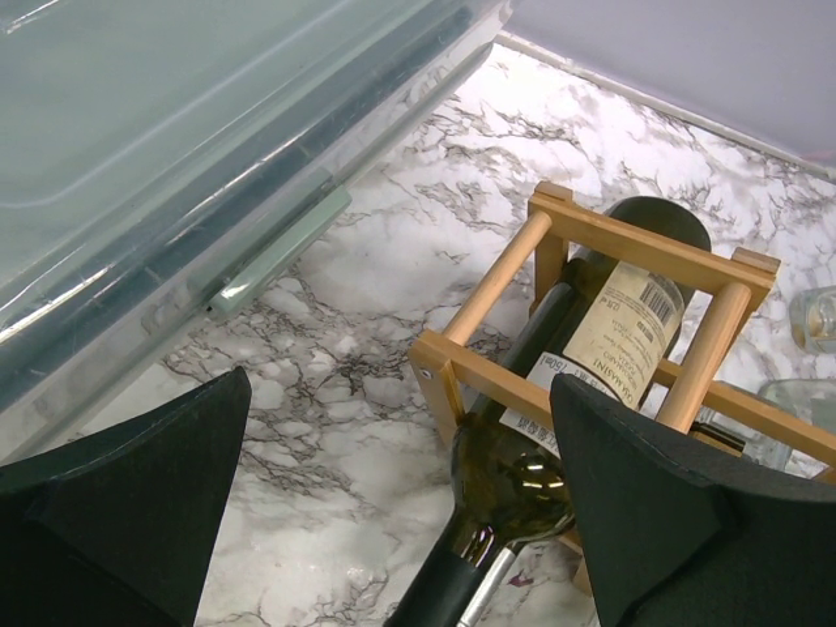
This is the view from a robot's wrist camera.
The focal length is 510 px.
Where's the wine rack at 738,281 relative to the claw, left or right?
right
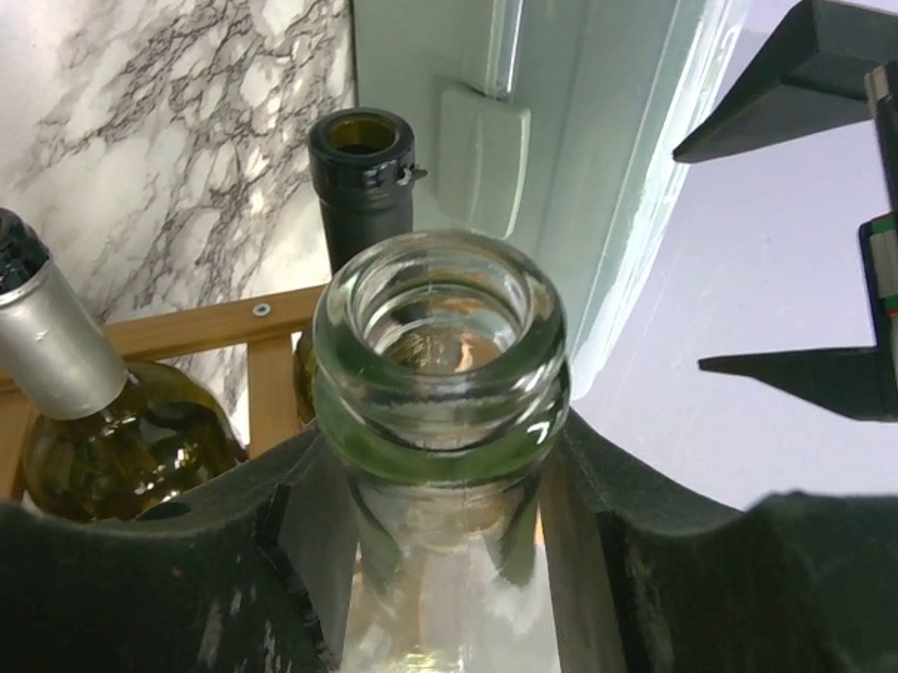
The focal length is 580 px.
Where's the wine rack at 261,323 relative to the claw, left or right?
left
